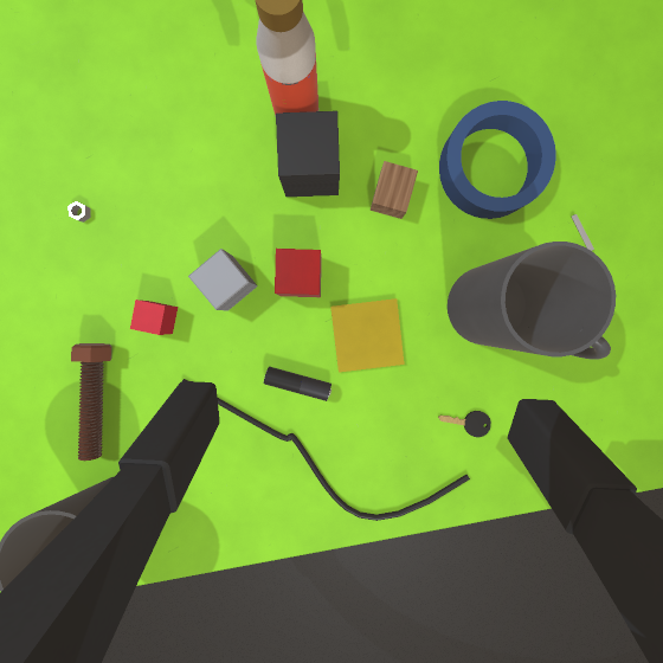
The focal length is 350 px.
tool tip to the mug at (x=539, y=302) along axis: 24 cm
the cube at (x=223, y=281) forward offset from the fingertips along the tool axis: 22 cm
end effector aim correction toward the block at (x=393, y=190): right: 4 cm / up: 5 cm
